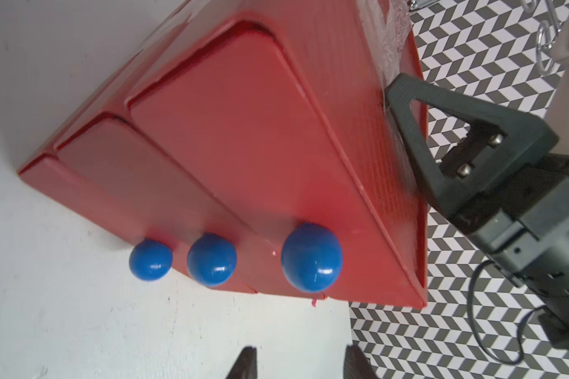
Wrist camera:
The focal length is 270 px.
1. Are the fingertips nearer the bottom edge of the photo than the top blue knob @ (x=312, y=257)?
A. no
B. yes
B.
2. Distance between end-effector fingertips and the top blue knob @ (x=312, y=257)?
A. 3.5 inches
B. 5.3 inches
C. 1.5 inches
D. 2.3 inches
C.
